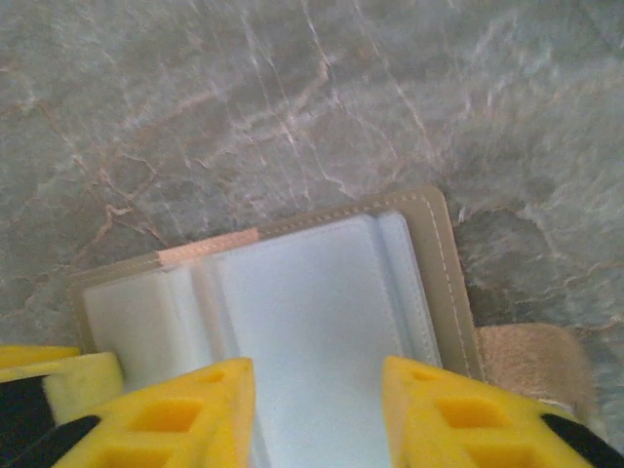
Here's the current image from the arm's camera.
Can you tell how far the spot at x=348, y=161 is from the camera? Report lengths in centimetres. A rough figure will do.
Looks like 11 cm.
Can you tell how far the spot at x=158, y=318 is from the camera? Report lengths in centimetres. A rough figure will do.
Looks like 15 cm.
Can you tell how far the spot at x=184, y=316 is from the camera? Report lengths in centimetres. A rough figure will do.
Looks like 15 cm.
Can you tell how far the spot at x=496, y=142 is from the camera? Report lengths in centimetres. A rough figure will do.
Looks like 10 cm.
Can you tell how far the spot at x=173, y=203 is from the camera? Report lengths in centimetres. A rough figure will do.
Looks like 14 cm.
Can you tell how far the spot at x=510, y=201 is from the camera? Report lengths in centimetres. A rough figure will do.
Looks like 10 cm.
